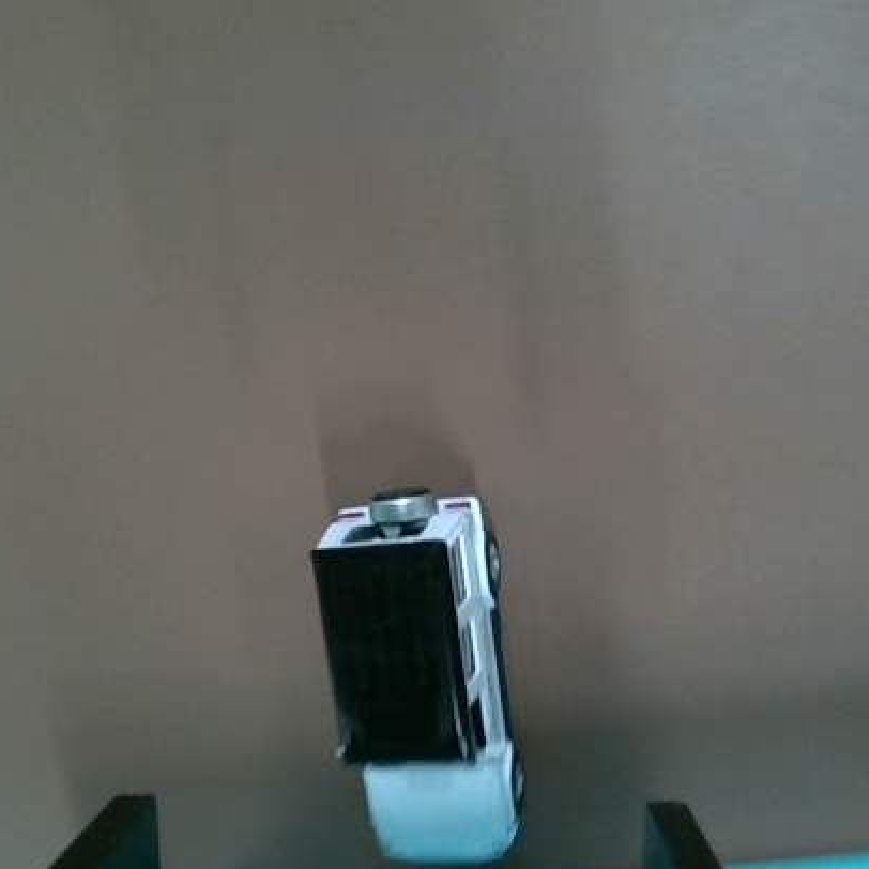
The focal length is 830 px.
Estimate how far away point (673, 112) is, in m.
0.22
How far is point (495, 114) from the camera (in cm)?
22.9
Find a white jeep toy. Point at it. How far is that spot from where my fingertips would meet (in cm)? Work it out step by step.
Where the fingertips would meet: at (408, 818), depth: about 16.4 cm
White jeep toy: at (407, 566), depth: about 19.7 cm
Ahead = object depth - fingertip depth = 19.7 - 16.4 = 3.3 cm
Right of the fingertips: about -0.2 cm
Down from the fingertips: about -4.8 cm
Straight-line distance = sqrt(ahead^2 + right^2 + down^2) = sqrt(3.3^2 + (-0.2)^2 + (-4.8)^2) = 5.8 cm
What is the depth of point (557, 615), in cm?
25.0
